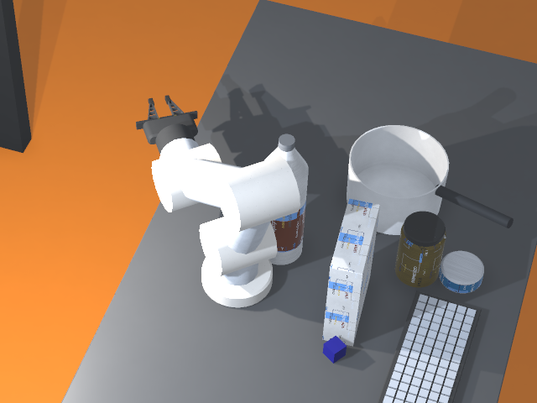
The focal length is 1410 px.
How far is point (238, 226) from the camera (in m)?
2.415
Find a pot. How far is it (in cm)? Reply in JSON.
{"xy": [405, 175], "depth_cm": 293.6}
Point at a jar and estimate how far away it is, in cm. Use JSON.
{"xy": [420, 248], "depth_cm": 265.4}
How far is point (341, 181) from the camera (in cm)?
292.3
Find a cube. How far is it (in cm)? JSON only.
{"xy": [334, 349], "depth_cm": 260.6}
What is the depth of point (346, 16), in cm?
421.0
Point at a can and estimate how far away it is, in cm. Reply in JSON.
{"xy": [461, 271], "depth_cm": 273.2}
